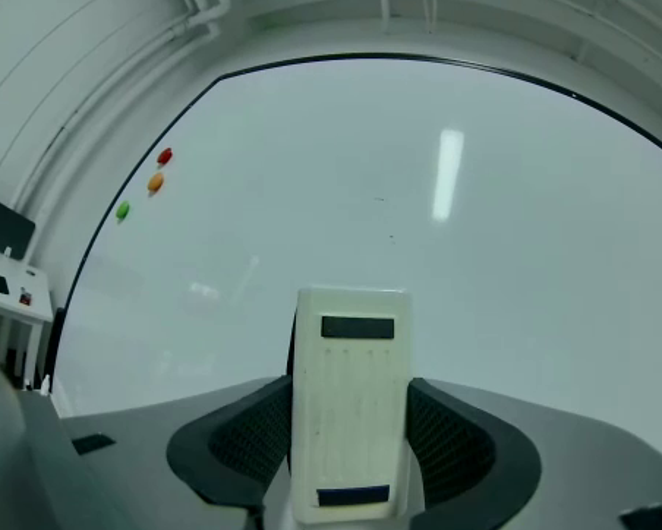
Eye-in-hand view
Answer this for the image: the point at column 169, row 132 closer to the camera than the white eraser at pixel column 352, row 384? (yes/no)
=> No.
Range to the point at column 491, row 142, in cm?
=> 14.5
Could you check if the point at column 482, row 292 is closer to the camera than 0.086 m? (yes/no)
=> No.
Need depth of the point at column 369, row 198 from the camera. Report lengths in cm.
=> 15.6
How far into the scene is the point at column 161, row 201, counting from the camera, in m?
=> 0.247
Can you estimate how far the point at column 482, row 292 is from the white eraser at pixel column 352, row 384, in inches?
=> 3.6
